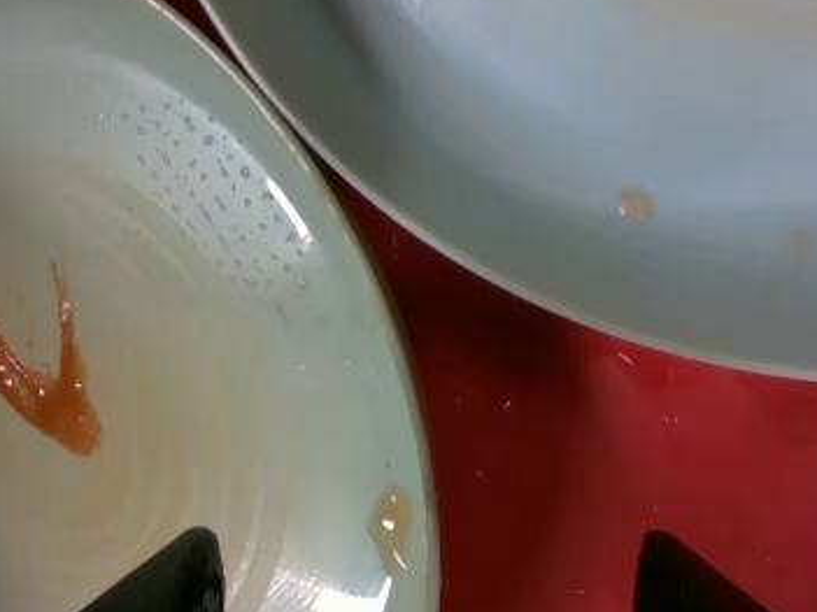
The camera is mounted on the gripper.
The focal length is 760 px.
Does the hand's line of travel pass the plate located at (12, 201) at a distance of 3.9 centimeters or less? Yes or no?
no

